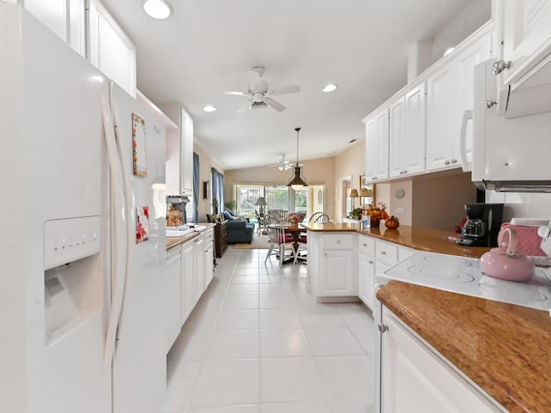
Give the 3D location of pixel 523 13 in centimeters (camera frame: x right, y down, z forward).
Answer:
(69, -54, 71)

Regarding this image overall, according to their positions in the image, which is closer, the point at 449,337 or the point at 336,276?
the point at 449,337

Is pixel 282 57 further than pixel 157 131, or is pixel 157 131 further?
pixel 282 57

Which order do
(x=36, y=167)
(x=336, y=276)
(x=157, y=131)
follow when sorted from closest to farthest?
1. (x=36, y=167)
2. (x=157, y=131)
3. (x=336, y=276)

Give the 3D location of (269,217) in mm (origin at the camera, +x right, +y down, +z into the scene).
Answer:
(-170, 301, 6844)

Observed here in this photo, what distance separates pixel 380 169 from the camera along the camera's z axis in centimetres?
313

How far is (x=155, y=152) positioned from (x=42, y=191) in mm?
687

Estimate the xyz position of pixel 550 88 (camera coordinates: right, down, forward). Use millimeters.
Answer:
(791, -339, 733)

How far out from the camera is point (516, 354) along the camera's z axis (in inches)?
23.1

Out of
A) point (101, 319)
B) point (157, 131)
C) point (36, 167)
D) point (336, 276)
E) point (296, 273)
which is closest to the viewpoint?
point (36, 167)

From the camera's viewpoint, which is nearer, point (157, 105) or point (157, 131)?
point (157, 131)

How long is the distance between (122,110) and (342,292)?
279 centimetres

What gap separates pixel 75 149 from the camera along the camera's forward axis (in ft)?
2.55

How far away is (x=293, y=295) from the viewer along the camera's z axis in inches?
131

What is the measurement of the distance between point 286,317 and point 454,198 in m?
2.57

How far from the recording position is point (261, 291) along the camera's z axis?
346cm

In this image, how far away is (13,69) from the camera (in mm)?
607

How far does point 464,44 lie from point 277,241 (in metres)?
3.87

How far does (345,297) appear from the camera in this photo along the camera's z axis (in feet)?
10.1

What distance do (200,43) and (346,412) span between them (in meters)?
2.77

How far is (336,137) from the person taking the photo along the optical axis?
6149 millimetres

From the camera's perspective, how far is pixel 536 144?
0.98m

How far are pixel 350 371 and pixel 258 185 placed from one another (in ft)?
28.4
